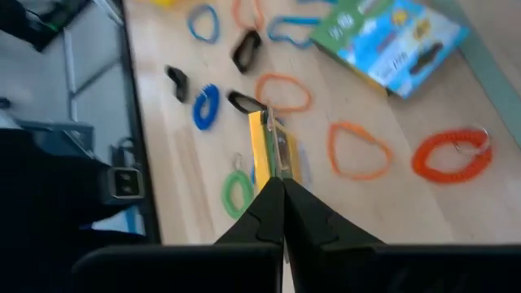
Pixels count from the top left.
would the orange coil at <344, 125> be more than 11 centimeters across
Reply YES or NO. NO
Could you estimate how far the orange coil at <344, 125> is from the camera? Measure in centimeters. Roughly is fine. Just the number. 27
